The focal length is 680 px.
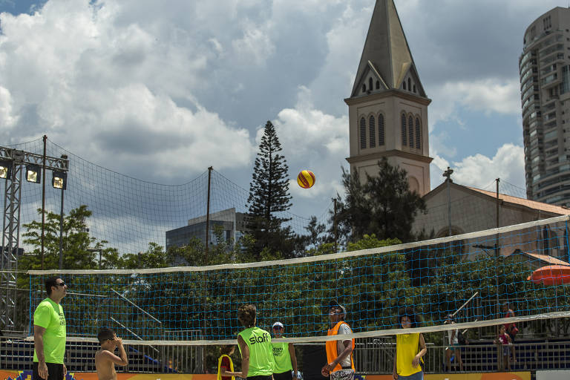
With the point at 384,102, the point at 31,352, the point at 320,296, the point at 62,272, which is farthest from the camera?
the point at 384,102

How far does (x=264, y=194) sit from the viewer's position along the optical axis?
5638 centimetres

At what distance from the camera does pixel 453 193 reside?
53.6 meters

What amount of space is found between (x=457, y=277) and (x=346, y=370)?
19229mm

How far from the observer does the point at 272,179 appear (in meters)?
56.8

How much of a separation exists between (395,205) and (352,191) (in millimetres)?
4000

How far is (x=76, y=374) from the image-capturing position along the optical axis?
14.1 metres

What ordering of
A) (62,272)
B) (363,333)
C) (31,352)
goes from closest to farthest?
(363,333)
(62,272)
(31,352)

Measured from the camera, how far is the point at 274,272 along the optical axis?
23938mm

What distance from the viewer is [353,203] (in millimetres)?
48094

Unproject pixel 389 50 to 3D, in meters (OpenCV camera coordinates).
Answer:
(11.25, -15.10, 73.19)

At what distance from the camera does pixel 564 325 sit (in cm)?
2722

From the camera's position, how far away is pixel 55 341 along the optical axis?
325 inches

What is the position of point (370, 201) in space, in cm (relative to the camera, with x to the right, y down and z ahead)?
(599, 80, 4738)

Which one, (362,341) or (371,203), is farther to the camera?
(371,203)

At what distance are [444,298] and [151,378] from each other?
15074 millimetres

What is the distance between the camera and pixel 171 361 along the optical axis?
15781mm

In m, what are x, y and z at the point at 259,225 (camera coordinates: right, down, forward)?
(-2.04, 2.81, 54.12)

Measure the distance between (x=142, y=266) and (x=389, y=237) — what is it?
1731cm

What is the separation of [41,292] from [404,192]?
35965 millimetres

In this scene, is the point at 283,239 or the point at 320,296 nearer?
the point at 320,296

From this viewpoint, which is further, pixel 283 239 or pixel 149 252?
pixel 283 239

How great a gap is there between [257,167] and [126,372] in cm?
4340
